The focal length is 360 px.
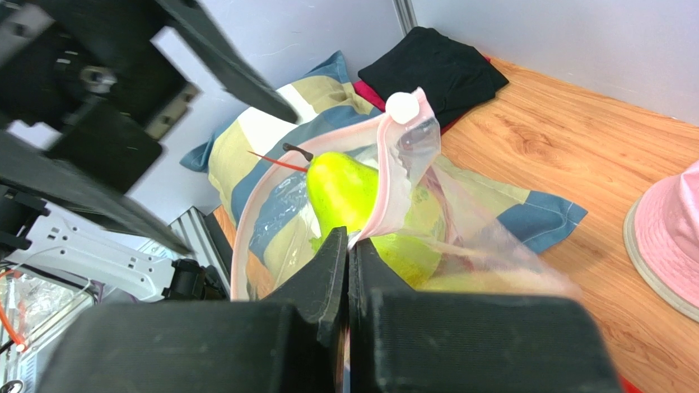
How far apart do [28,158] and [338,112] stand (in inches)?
20.67

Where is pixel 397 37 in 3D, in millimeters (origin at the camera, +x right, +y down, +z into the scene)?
(130, -427, 961)

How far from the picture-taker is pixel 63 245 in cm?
46.7

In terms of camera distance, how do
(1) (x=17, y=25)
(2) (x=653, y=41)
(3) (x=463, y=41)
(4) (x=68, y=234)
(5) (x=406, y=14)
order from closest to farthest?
1. (1) (x=17, y=25)
2. (4) (x=68, y=234)
3. (2) (x=653, y=41)
4. (3) (x=463, y=41)
5. (5) (x=406, y=14)

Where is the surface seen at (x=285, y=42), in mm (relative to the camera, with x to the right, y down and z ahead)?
(-145, -348, 811)

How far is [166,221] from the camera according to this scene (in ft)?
2.93

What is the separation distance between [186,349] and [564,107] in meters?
0.76

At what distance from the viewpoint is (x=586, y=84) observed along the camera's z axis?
649 millimetres

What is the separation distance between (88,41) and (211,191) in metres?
0.75

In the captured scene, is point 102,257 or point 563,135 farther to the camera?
point 563,135

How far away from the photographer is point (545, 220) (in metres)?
0.46

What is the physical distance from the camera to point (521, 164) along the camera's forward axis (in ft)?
2.04

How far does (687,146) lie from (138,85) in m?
0.70

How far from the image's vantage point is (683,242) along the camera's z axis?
1.318ft

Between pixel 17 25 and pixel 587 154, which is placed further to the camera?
pixel 587 154

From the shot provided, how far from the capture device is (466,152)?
0.68 metres

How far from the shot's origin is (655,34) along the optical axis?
1.648ft

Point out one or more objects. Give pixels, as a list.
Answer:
- zipper (382,174)
